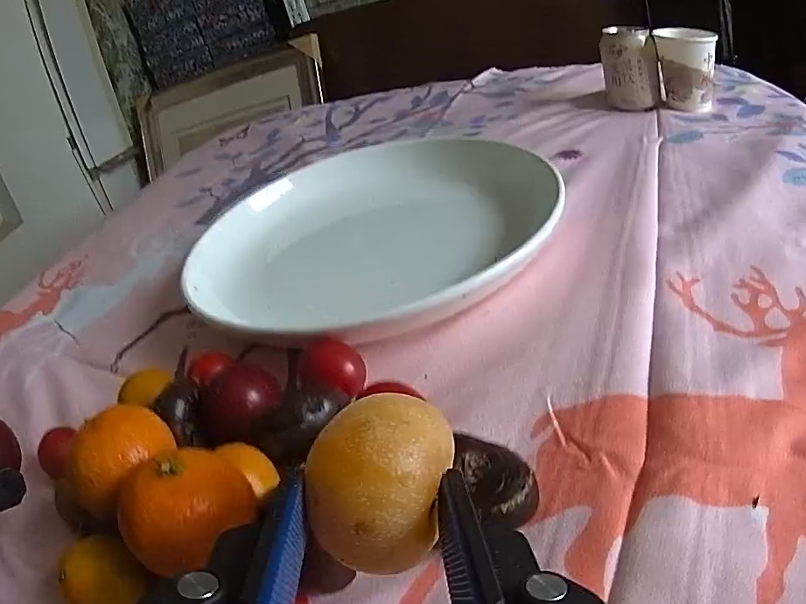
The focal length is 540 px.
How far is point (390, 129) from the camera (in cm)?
61.8
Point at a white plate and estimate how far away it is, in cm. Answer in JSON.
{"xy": [533, 248], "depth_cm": 26.1}
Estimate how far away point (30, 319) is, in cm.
45.5
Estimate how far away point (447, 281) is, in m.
0.306
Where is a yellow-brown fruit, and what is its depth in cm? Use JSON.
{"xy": [380, 467], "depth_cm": 11.2}
